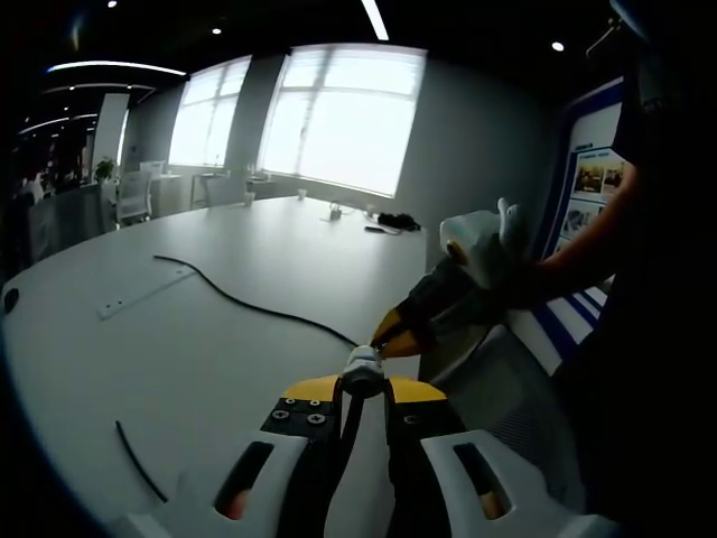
gland pixel = x=361, y=365
